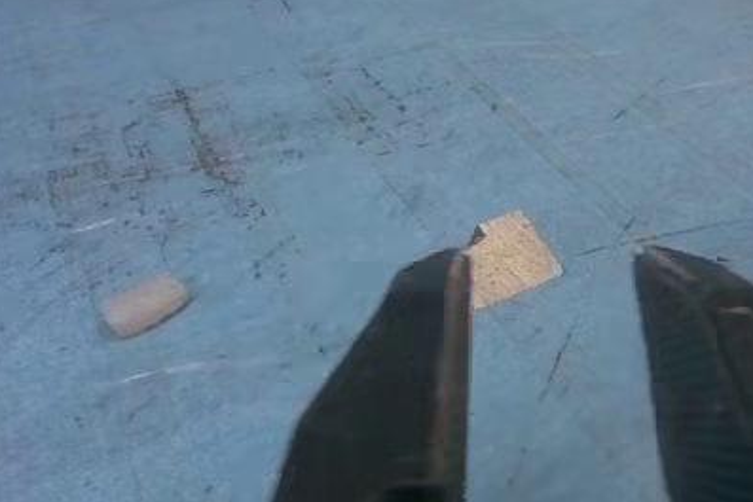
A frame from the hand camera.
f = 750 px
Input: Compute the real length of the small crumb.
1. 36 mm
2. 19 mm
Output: 2
